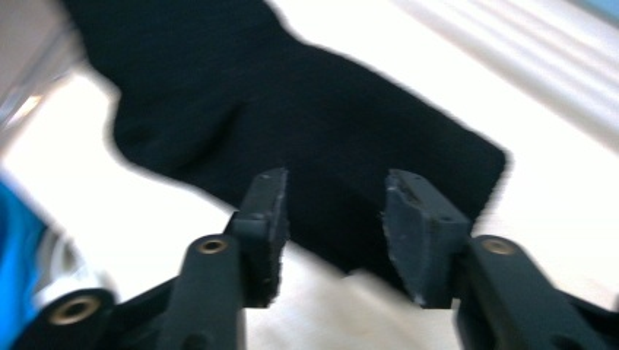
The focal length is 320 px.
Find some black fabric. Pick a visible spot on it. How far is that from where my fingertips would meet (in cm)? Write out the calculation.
Where the fingertips would meet: at (334, 193), depth ~ 11.2 cm
Black fabric: at (244, 104), depth ~ 15.0 cm
Forward = object depth - fingertip depth = 15.0 - 11.2 = 3.8 cm
Right of the fingertips ~ -3.9 cm
Down from the fingertips ~ -4.0 cm
Straight-line distance = sqrt(forward**2 + right**2 + down**2) = sqrt(3.8**2 + (-3.9)**2 + (-4.0)**2) = 6.8 cm
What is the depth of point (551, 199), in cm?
13.1
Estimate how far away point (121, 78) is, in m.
0.165
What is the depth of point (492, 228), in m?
0.133
